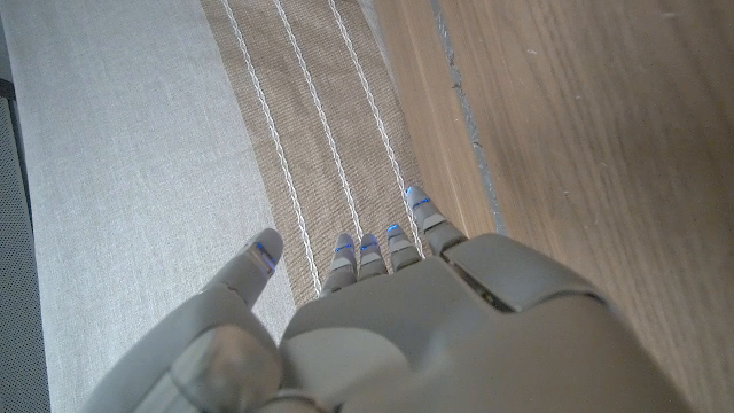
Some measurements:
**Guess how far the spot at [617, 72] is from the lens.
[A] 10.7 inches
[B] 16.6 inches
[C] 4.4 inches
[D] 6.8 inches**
[C]

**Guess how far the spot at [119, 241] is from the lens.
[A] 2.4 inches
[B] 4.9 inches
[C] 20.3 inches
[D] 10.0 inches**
[C]

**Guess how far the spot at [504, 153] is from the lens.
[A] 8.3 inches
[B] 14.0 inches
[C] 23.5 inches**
[A]

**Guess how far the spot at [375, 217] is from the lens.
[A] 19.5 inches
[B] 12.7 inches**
[A]

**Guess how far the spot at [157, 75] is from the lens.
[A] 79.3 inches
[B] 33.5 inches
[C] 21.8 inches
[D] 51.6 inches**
[C]

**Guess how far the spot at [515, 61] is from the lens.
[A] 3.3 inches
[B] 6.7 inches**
[B]

